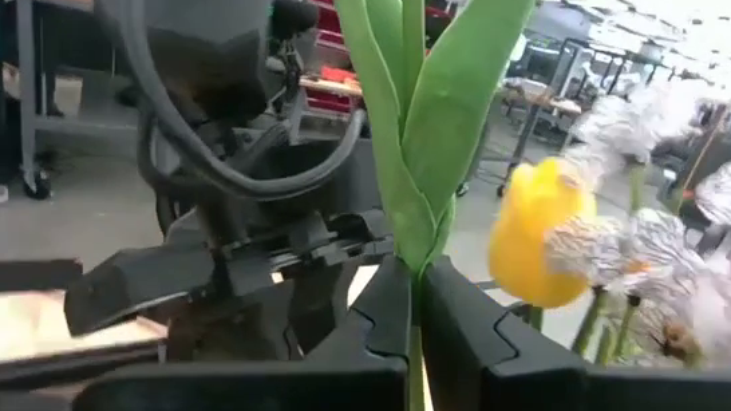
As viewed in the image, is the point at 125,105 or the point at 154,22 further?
the point at 125,105

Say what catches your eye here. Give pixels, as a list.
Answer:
- yellow bud (548, 233)

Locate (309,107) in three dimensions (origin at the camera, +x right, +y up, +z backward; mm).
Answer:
(-446, 790, -3462)

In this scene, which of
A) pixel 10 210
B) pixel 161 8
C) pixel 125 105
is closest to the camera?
pixel 161 8

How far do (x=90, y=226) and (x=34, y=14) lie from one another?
3.060ft

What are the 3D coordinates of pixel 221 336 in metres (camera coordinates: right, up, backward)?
(-0.067, -0.061, -0.201)

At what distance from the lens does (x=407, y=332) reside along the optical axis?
0.07 metres

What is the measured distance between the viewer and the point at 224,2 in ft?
0.51

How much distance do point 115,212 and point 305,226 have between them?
2.23 m

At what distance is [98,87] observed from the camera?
2548 millimetres

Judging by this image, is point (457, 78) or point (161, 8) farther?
point (161, 8)

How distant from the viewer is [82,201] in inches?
83.08

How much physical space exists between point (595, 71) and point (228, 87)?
5.24 m

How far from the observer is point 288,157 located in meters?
0.20

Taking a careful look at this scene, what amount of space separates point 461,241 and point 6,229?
239.0 cm

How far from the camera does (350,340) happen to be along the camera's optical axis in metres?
0.06

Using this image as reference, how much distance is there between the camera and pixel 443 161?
0.309 feet

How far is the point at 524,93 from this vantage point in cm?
349.9
